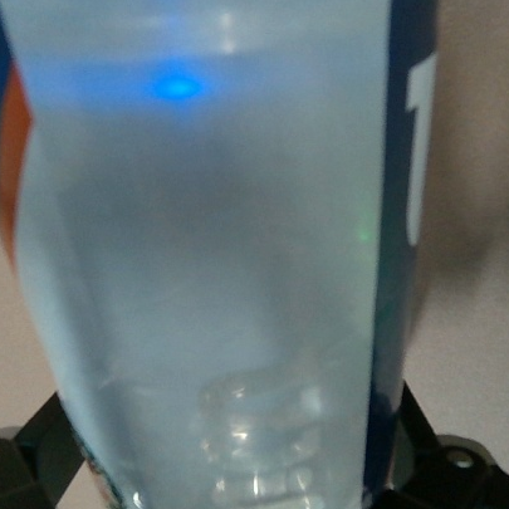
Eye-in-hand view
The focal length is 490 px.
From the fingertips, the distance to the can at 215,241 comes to 7.9 centimeters.
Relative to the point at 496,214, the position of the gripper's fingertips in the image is lower.
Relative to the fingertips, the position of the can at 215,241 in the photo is higher.
